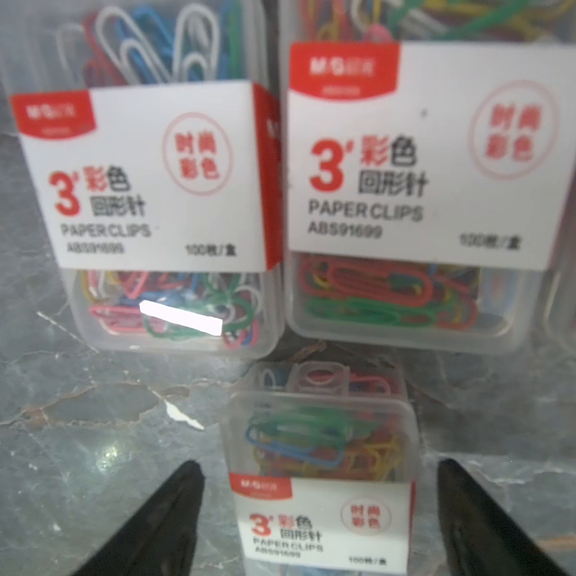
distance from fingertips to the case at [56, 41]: 4 in
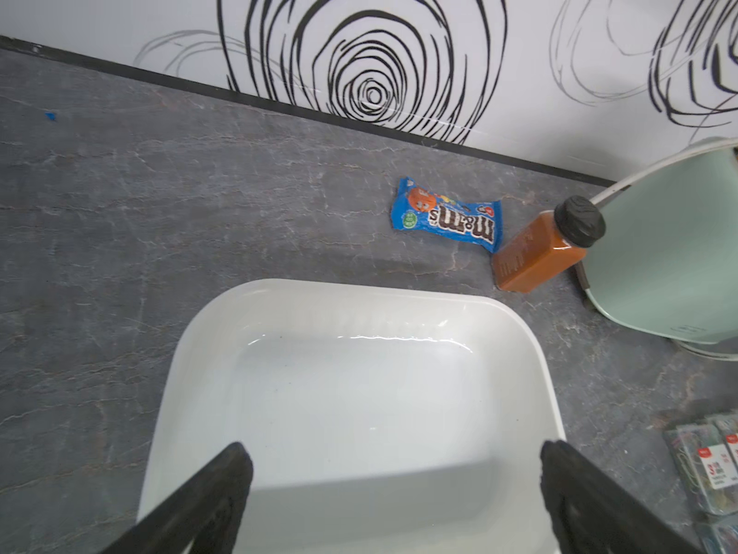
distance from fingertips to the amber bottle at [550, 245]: 9 in
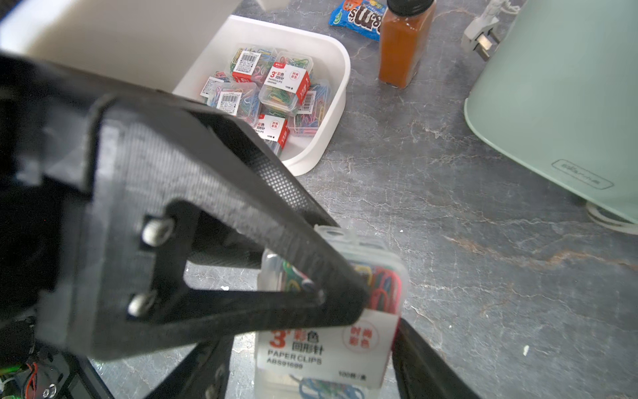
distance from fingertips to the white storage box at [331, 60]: 11 in
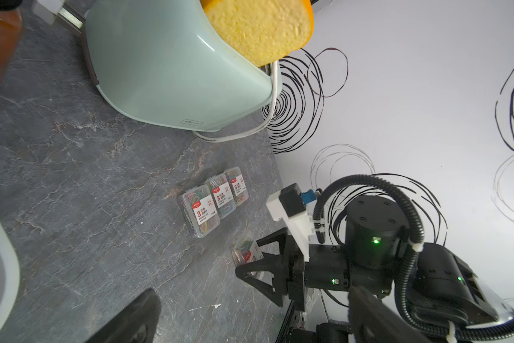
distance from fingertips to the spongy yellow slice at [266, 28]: 9 in
